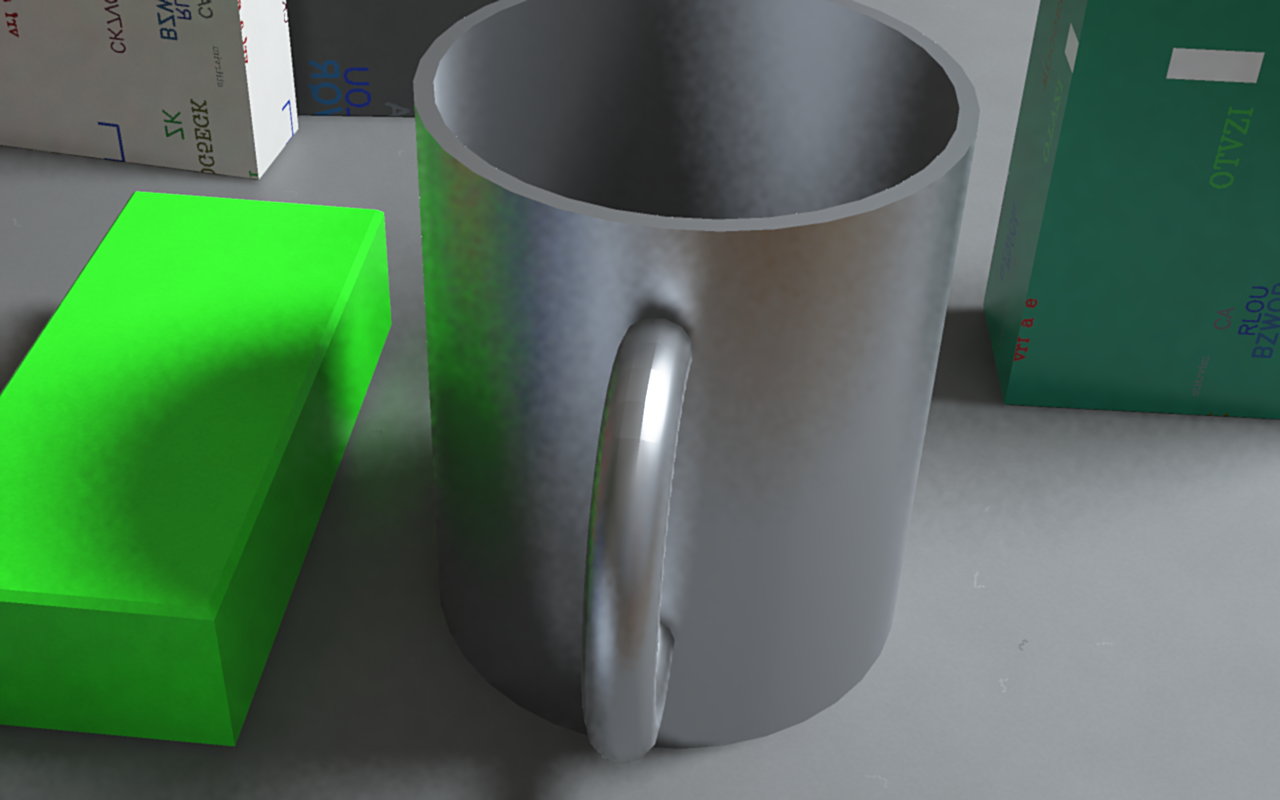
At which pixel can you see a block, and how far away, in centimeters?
(179, 459), 28.5 centimeters

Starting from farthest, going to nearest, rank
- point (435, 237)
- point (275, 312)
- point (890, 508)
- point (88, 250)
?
1. point (88, 250)
2. point (275, 312)
3. point (890, 508)
4. point (435, 237)

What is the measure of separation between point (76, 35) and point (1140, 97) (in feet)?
0.82

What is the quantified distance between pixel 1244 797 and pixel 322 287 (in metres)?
0.19

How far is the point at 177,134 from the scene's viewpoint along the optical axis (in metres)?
0.42

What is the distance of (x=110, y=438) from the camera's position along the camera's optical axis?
0.29m

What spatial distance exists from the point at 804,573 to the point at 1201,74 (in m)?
0.13

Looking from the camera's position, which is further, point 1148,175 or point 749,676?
point 1148,175

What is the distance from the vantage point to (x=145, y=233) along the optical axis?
0.34m

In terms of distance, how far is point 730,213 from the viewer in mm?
309

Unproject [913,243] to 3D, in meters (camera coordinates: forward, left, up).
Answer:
(0.234, -0.038, 0.022)

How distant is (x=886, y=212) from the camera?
0.740 feet

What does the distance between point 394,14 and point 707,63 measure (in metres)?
0.17

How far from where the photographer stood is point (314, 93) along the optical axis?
0.45 m

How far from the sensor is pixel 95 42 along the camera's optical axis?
1.333 feet

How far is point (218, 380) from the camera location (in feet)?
0.99

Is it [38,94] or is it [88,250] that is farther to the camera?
[38,94]

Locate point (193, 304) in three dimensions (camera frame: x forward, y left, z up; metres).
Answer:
(0.322, 0.086, 0.018)
